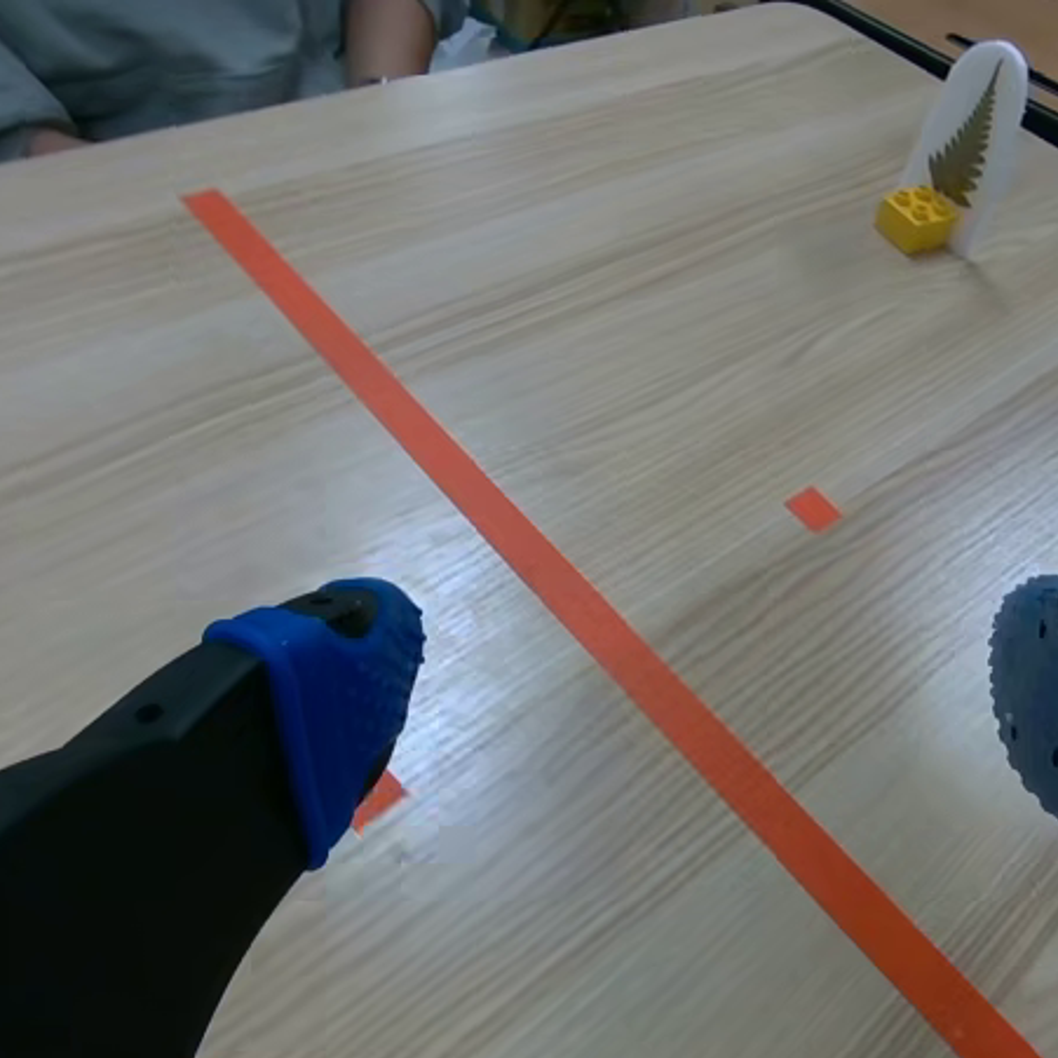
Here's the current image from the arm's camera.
* **the yellow brick_width:** 4.4 cm
* **camera range to the yellow brick:** 52.0 cm
